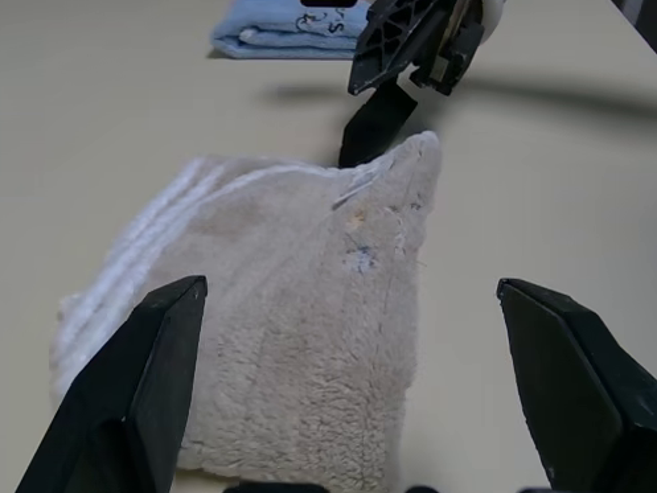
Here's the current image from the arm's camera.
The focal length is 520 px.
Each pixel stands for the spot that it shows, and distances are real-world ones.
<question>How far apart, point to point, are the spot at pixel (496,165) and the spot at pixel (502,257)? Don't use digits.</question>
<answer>four inches</answer>
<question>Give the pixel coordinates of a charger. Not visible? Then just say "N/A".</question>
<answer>N/A</answer>
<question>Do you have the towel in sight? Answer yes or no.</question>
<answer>yes</answer>
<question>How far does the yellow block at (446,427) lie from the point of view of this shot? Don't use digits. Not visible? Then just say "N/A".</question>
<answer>N/A</answer>
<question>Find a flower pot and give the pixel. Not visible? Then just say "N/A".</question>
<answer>N/A</answer>
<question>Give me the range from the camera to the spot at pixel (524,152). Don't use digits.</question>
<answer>fourteen inches</answer>
